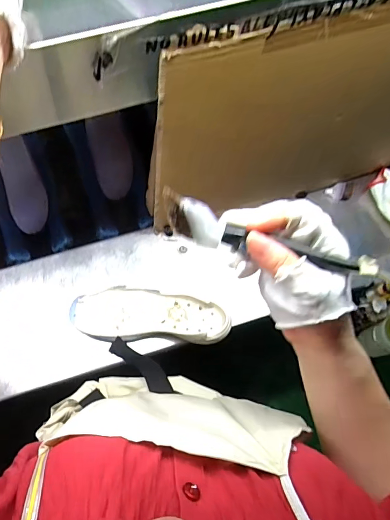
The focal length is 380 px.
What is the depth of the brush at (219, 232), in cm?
28.8
